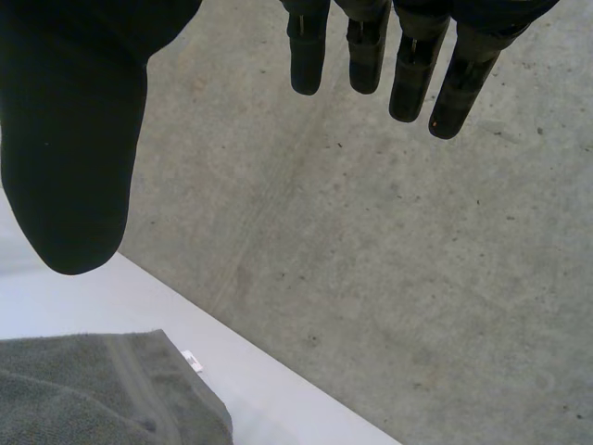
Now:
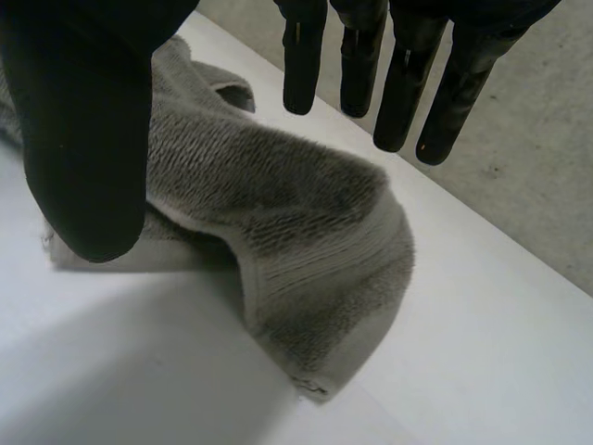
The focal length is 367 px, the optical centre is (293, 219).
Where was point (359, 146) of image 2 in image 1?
[189, 333]
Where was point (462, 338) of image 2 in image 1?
out of view
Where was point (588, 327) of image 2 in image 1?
out of view
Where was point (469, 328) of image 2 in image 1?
out of view
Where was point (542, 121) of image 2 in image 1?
[340, 297]
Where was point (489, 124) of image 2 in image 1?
[302, 300]
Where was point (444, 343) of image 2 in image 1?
out of view
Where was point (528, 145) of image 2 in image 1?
[334, 316]
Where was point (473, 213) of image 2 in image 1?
[302, 382]
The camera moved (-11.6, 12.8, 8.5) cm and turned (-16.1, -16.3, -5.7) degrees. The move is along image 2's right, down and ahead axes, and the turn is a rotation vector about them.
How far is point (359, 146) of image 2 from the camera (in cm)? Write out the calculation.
Match in image 1: (189, 333)
Lens distortion: small
Corrected for the turn = (189, 333) rotated by (16.1, 16.3, 5.7) degrees = (294, 219)
Disparity in y = 219 - 146 = 73 px
Pixels from centre = 219 - 219 = 0 px
Depth = (focal length * move down - pixels from centre * move ahead) / disparity = (367 * 12.8 - 0 * 8.5) / 73 = (4697.6 - 0) / 73 = 4697.6 / 73 = 64.4 cm
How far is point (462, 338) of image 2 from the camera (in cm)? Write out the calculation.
Match in image 1: out of view, so can't triangulate
Depth ~ 38.6 cm
